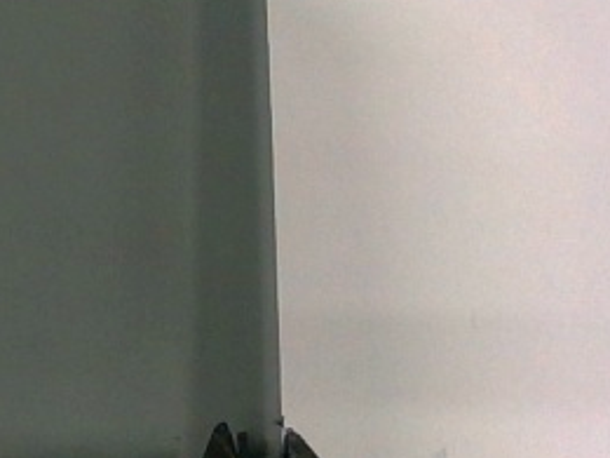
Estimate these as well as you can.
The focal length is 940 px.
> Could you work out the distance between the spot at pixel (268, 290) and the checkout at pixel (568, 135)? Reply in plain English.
About 11.2 cm.
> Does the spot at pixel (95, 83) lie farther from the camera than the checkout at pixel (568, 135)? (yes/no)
no
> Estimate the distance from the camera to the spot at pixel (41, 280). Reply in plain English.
That's 11.7 cm.
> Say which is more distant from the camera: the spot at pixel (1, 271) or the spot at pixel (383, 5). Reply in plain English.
That's the spot at pixel (383, 5).
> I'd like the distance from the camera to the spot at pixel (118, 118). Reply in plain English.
Approximately 13.3 cm.
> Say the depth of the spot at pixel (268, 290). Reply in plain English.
11.2 cm, roughly.
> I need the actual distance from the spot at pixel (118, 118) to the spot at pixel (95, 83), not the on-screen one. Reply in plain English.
Roughly 0.7 cm.
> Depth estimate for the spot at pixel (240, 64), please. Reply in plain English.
About 13.4 cm.
